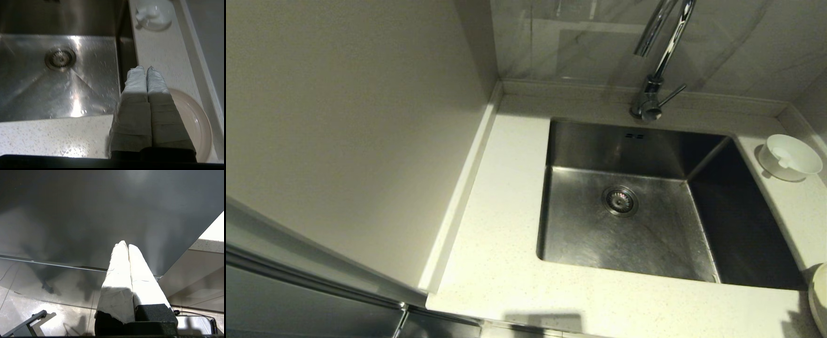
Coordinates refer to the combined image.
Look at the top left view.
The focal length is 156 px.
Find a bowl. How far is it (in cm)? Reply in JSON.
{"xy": [160, 21], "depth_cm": 48.5}
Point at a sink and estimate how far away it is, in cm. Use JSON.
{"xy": [23, 91], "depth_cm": 56.1}
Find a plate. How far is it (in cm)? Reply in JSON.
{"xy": [194, 120], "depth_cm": 38.0}
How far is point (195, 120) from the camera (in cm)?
38.0
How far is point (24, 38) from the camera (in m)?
0.645
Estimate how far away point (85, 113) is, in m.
0.558
